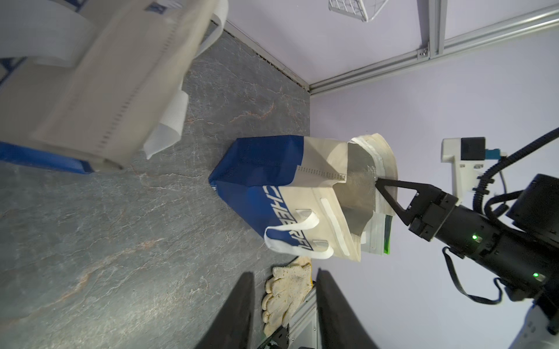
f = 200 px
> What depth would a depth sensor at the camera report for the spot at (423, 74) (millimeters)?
583
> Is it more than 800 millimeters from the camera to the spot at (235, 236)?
Nope.
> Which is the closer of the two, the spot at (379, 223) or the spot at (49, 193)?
spot at (49, 193)
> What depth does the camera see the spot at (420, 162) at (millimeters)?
592
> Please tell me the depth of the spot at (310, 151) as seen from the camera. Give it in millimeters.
299
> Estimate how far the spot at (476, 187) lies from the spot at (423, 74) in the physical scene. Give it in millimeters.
476
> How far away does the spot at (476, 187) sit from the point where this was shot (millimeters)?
249
